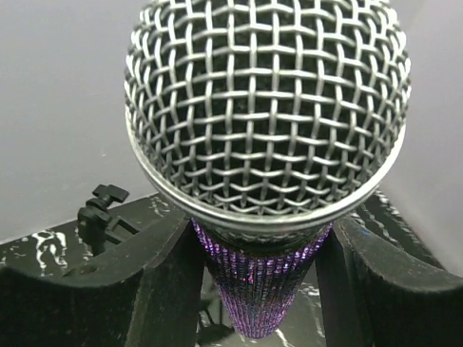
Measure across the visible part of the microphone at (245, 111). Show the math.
Real size ≈ 5.3 cm
Edge pixels: (133, 30), (367, 198)
Size in pixels = √((367 − 133)² + (198 − 30)²) = 288 px
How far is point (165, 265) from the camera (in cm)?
8.3
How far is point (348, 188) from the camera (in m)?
0.07
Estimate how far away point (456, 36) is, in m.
0.60
